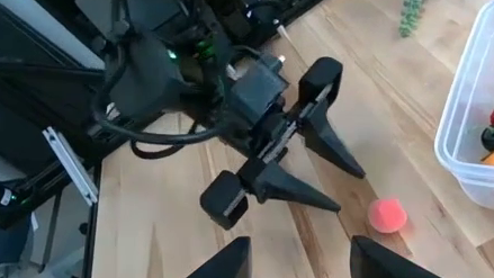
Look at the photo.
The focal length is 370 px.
How far does the camera sit from the ball at column 388, row 215, in centimetres? Round it. Answer: Depth: 32 centimeters.
Can I get the width of the ball at column 388, row 215, in centimetres? Round it. Answer: Something like 3 centimeters.
